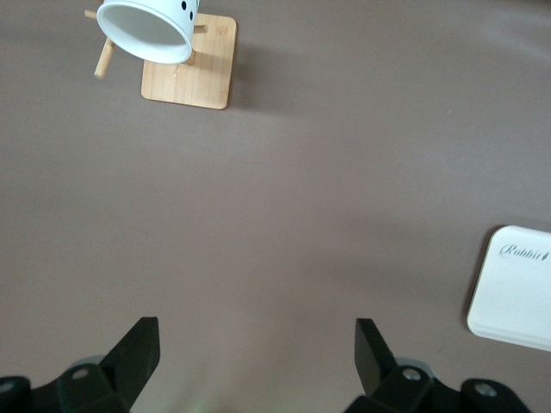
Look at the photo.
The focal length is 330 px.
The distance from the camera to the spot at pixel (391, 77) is 60 cm.
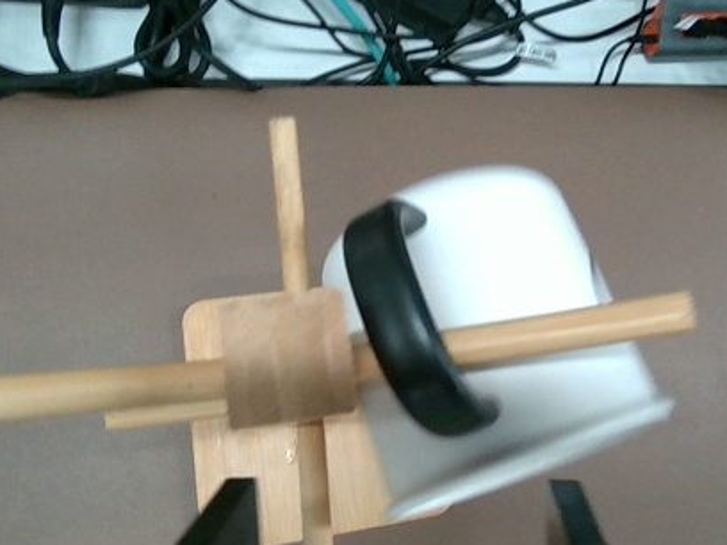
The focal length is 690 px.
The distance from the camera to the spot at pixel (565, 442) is 17 cm.
